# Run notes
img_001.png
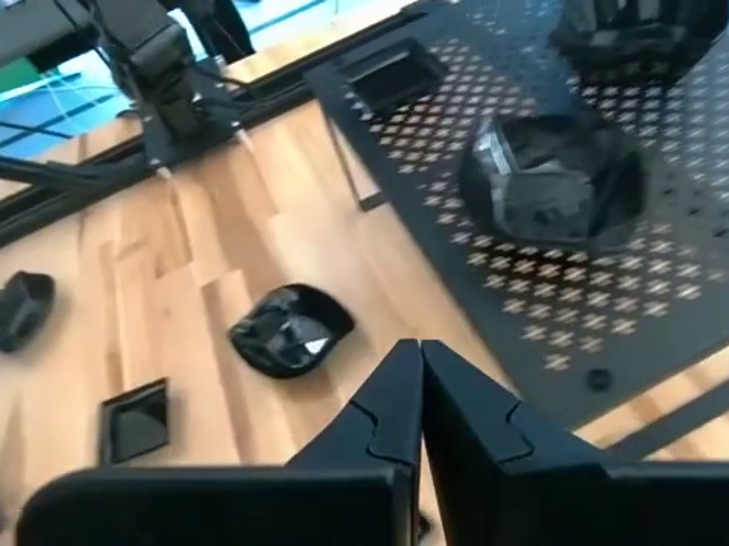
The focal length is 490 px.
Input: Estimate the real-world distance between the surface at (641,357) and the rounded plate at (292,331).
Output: 10.4 inches or so.
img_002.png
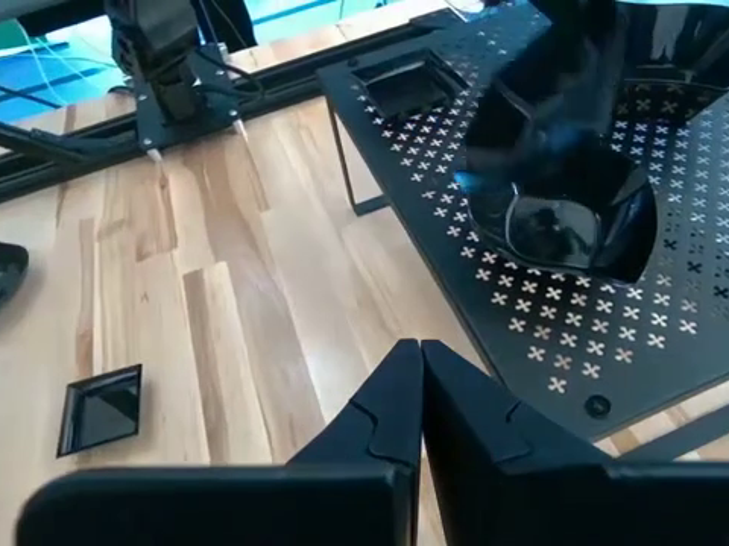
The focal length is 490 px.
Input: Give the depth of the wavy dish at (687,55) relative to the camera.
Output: 10.9 inches.
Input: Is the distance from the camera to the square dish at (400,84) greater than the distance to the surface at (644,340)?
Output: yep
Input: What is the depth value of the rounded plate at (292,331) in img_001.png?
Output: 15.6 inches or so.
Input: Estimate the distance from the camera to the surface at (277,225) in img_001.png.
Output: 20.3 inches from the camera.
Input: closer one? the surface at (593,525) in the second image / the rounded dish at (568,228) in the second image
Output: Closer: the surface at (593,525) in the second image
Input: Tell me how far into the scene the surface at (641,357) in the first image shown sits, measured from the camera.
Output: 7.5 inches from the camera.
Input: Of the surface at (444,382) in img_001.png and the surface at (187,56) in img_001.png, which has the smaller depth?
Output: That's the surface at (444,382) in img_001.png.
